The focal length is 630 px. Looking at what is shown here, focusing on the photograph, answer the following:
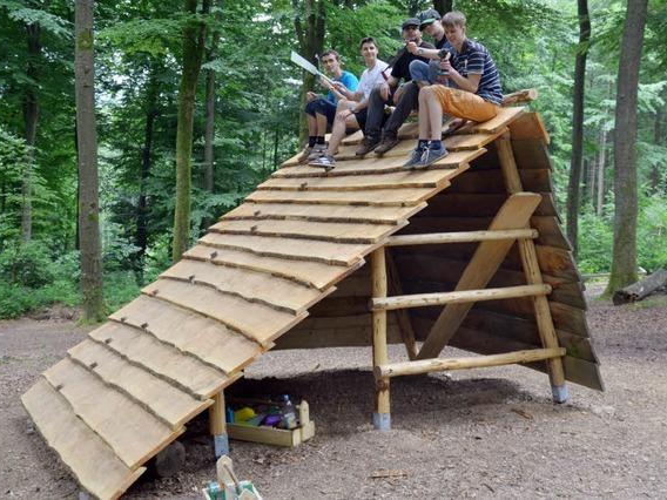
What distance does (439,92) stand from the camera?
5.15m

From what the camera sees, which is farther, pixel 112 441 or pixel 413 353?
pixel 413 353

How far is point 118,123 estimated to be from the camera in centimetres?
2020

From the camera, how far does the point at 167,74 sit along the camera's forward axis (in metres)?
18.1

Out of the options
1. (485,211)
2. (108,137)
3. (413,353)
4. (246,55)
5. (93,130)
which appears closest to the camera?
(485,211)

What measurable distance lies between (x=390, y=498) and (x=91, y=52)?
30.1 ft

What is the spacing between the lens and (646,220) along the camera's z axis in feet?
67.6

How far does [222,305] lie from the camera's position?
5222 millimetres

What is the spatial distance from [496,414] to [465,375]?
1884 millimetres

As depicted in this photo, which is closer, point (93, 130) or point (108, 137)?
point (93, 130)

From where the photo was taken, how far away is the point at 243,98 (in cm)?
1843

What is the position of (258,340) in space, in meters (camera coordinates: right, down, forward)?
(-0.51, 0.62, 4.29)

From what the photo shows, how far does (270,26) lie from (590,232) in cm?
1412

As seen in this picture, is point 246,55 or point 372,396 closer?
point 372,396

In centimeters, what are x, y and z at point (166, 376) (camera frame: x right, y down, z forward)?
(-123, 93, 464)

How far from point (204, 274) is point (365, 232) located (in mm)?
2062

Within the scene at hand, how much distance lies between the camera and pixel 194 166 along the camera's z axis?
54.8ft

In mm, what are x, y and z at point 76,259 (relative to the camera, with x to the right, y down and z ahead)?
(-6662, 258, 16298)

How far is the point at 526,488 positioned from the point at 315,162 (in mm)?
3862

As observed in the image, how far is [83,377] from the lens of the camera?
573 cm

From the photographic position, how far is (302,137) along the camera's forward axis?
13.3 meters

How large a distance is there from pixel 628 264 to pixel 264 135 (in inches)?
599

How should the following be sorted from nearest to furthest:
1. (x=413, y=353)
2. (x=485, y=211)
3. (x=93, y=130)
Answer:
(x=485, y=211)
(x=413, y=353)
(x=93, y=130)
